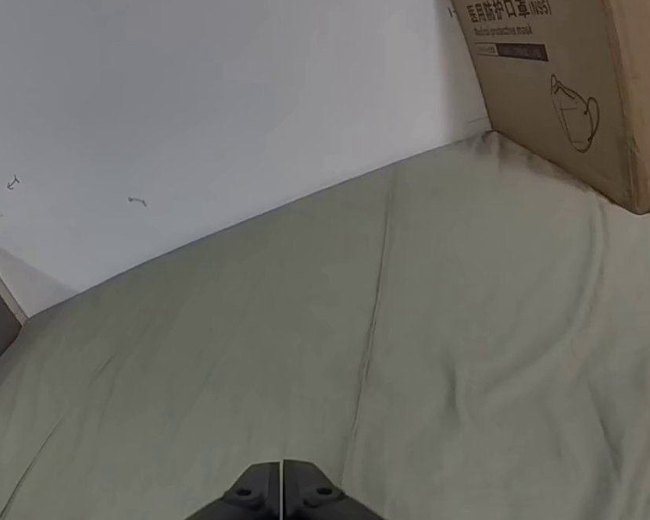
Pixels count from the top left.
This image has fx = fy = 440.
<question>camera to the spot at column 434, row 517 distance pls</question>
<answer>Approximately 292mm.</answer>
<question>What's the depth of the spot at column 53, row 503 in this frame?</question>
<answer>Approximately 421mm.</answer>
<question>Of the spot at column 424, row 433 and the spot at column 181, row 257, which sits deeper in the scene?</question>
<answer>The spot at column 181, row 257.</answer>
